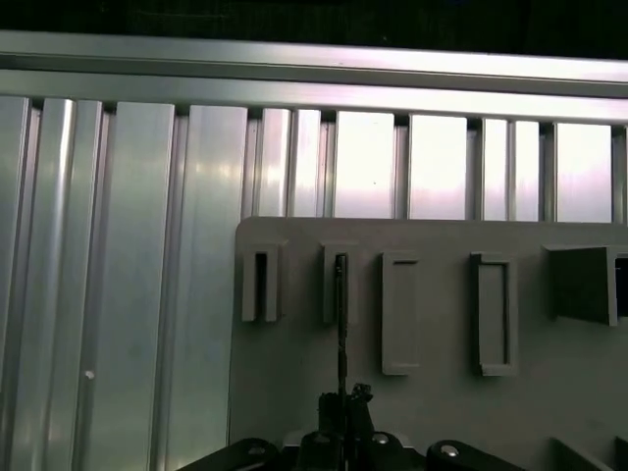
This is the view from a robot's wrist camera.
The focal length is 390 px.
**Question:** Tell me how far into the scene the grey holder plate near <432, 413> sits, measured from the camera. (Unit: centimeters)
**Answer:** Approximately 19.3 cm.

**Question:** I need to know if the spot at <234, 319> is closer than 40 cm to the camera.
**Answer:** yes

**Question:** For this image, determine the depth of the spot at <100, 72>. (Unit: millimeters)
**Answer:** About 211 mm from the camera.

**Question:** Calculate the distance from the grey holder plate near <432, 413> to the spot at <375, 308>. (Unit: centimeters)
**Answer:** Approximately 6.0 cm.

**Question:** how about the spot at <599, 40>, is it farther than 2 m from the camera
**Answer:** no

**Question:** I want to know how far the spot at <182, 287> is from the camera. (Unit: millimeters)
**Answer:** Roughly 200 mm from the viewpoint.

